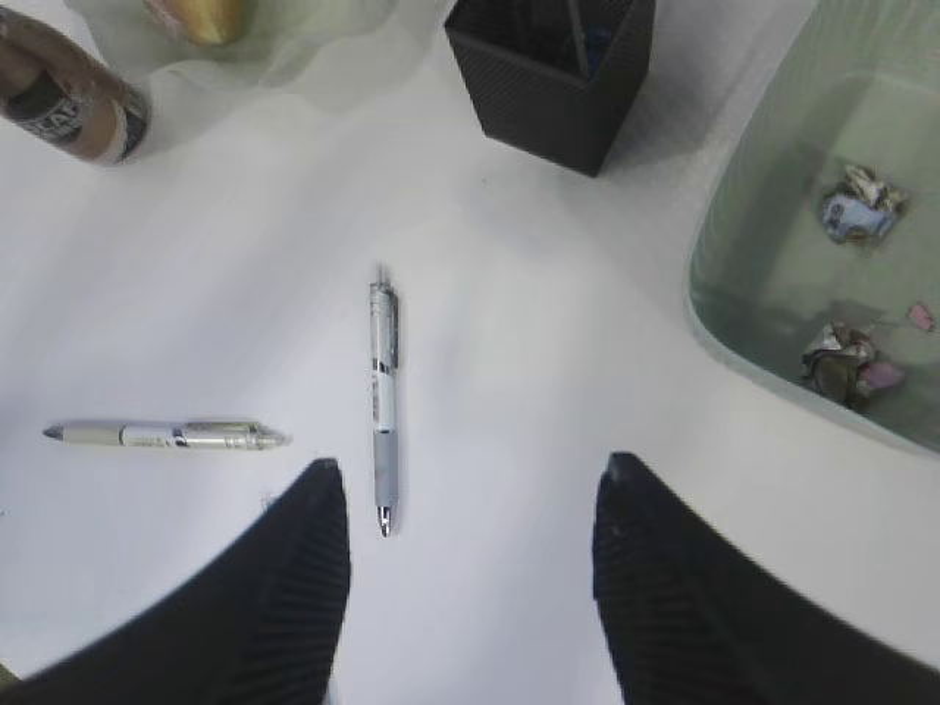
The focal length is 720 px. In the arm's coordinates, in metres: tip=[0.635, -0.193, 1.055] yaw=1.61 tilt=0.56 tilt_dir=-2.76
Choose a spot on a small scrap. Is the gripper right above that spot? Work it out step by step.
Small scrap: pixel (862, 209)
Going straight down, the gripper lands at: (557, 418)
Gap right in the image ≈ 0.151 m
Gap up in the image ≈ 0.105 m
Image right, in the arm's axes = (cos(yaw), sin(yaw)) = (cos(1.61), sin(1.61)) = (-0.039, 0.999)
Image up, in the arm's axes = (-sin(yaw), cos(yaw)) = (-0.999, -0.039)
Move = gap right * image right + gap up * image up = 0.151 * (-0.039, 0.999) + 0.105 * (-0.999, -0.039) = (-0.111, 0.147) m
Goal = tip + move = (0.635, -0.193) + (-0.111, 0.147) = (0.524, -0.046) m
Length of the move = sqrt((-0.111)^2 + 0.147^2) = 0.184 m
Lined up (within 0.02 m)? 0.184 >= 0.02, so no
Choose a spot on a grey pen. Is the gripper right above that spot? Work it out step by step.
Grey pen: pixel (384, 301)
Going straight down, the gripper lands at: (557, 418)
Gap right in the image ≈ -0.096 m
Gap up in the image ≈ 0.066 m
Image right, in the arm's axes = (cos(yaw), sin(yaw)) = (cos(1.61), sin(1.61)) = (-0.039, 0.999)
Image up, in the arm's axes = (-sin(yaw), cos(yaw)) = (-0.999, -0.039)
Move = gap right * image right + gap up * image up = -0.096 * (-0.039, 0.999) + 0.066 * (-0.999, -0.039) = (-0.062, -0.098) m
Goal = tip + move = (0.635, -0.193) + (-0.062, -0.098) = (0.573, -0.291) m
Length of the move = sqrt((-0.062)^2 + (-0.098)^2) = 0.116 m
Lined up (within 0.02 m)? 0.116 >= 0.02, so no
